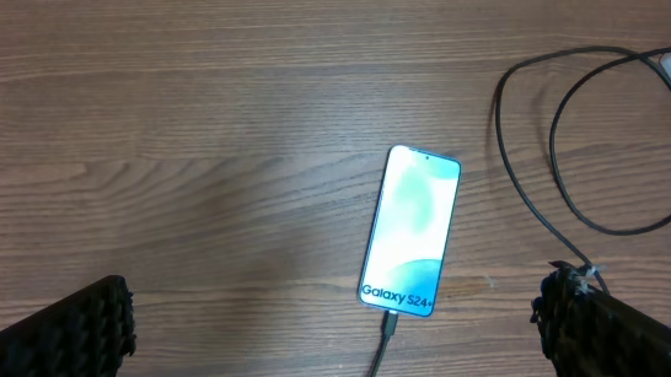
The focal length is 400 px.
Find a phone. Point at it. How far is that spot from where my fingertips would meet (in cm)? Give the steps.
Where the fingertips would meet: at (320, 298), depth ≈ 9.5 cm
Phone: at (403, 259), depth ≈ 38.9 cm
Forward = object depth - fingertip depth = 38.9 - 9.5 = 29.4 cm
Right of the fingertips ≈ 7.8 cm
Down from the fingertips ≈ 6.7 cm
Distance = √(forward² + right² + down²) = √(29.4² + 7.8² + 6.7²) = 31.1 cm
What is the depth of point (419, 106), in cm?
41.6
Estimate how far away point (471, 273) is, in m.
0.40
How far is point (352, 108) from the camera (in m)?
0.41
